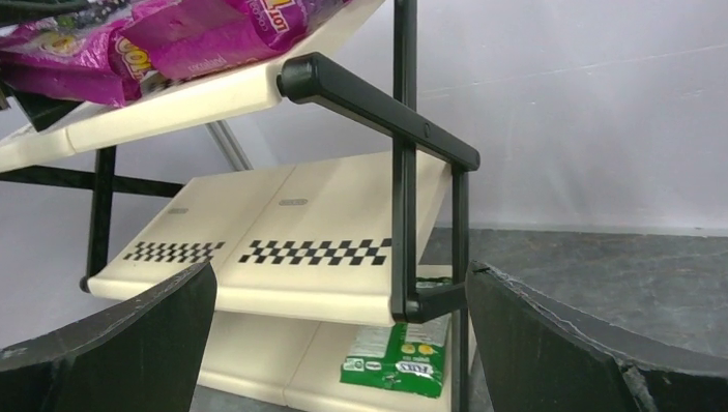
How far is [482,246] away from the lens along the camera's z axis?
711 millimetres

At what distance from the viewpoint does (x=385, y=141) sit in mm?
753

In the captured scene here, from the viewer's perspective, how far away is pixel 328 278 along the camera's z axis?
0.416 metres

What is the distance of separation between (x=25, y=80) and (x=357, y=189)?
1.101 ft

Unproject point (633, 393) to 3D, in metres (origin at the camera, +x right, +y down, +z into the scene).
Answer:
(0.039, 0.027, 0.065)

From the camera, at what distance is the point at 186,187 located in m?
0.726

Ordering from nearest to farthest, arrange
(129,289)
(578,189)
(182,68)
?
1. (182,68)
2. (129,289)
3. (578,189)

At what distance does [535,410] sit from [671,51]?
554mm

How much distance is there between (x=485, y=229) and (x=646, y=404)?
698mm

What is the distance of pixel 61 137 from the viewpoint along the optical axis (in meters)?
0.377

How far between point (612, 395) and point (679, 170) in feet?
2.063

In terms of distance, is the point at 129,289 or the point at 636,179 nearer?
the point at 129,289

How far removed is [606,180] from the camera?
63.3 centimetres

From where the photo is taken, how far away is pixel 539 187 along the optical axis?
688 millimetres

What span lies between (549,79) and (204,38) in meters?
0.452

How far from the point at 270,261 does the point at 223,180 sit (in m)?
0.269

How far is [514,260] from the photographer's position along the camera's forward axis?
66.7 cm

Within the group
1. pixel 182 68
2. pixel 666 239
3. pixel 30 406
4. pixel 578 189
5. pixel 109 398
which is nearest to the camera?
pixel 30 406

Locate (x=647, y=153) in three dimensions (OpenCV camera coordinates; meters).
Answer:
(0.362, -0.066, 0.587)

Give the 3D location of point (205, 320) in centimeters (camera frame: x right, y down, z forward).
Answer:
(-4.9, 3.5, 13.4)

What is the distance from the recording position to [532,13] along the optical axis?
0.548 metres

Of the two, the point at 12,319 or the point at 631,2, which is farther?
the point at 12,319

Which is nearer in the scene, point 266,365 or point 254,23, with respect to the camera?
point 254,23
